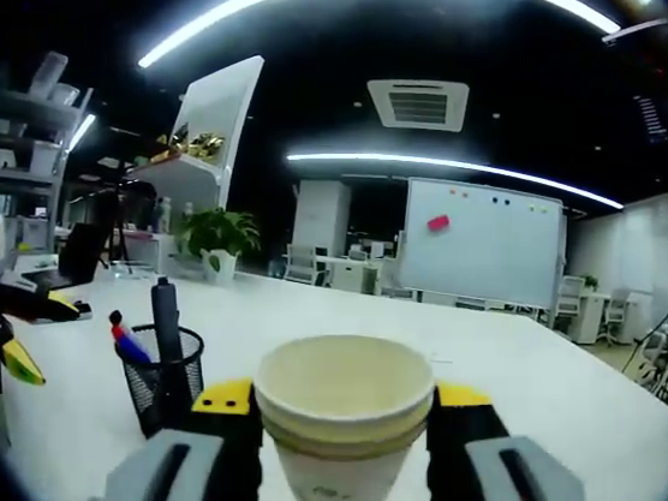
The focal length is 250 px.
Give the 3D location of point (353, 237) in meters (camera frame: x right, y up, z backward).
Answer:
(0.484, 0.324, -6.189)

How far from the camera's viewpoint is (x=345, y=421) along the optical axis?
0.195 feet

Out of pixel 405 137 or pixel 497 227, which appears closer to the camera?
pixel 497 227

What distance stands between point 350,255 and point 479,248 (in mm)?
4665

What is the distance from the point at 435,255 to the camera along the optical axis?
1.22 metres

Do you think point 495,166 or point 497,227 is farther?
point 495,166

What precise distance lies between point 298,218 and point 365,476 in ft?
19.35

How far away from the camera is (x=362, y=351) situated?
10.9 cm

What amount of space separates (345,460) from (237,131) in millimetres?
1502

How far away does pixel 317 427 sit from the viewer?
0.06m

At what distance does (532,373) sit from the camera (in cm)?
33.9

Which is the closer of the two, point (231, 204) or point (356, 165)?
point (231, 204)

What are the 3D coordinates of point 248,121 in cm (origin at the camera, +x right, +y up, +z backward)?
(-131.0, 194.4, -332.5)

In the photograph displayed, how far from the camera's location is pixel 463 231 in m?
1.17

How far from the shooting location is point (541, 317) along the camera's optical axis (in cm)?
263.7

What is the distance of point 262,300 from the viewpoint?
2.589 ft

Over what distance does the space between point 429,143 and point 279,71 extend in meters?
2.34

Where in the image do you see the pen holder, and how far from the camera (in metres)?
(162,382), 0.145 metres
